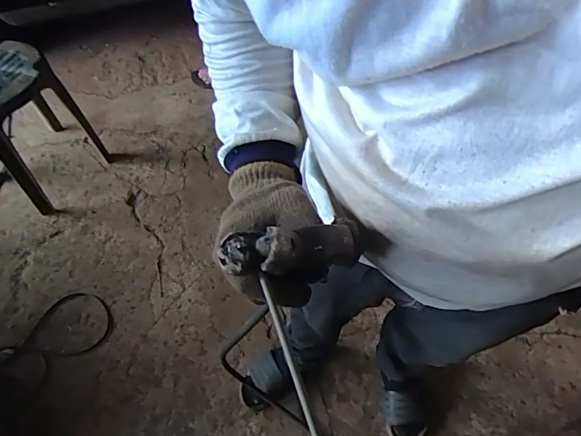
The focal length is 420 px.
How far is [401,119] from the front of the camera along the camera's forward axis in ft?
0.850

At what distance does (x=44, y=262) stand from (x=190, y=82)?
92.2cm

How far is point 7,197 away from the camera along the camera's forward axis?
139.7 cm

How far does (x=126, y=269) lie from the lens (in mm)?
1284

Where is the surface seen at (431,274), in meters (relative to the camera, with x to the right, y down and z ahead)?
(0.104, 0.042, 0.317)

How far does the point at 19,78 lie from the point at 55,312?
2.234 ft

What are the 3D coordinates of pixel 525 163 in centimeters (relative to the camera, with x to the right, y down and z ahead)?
(13.0, -3.0, 24.2)

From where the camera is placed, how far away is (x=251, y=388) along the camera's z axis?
1.068 meters

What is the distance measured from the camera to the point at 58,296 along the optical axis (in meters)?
1.217

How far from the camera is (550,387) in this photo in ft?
3.737

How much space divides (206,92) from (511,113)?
64.84 inches

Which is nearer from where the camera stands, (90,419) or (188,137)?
(90,419)

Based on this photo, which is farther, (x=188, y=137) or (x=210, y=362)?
(x=188, y=137)

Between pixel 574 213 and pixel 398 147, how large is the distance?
0.347 feet

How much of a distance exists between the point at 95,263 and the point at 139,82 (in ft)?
2.873

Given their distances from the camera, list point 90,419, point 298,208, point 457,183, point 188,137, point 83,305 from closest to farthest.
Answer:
point 457,183 → point 298,208 → point 90,419 → point 83,305 → point 188,137

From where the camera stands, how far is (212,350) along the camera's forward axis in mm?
1161

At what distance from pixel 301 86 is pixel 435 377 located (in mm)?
1031

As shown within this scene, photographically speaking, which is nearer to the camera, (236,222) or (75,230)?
(236,222)

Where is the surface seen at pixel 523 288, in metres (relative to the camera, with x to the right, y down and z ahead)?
(0.160, 0.048, 0.299)

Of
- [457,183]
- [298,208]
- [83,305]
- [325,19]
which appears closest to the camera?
[325,19]

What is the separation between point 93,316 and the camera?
120.5 cm

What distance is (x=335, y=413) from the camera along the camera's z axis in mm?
1077
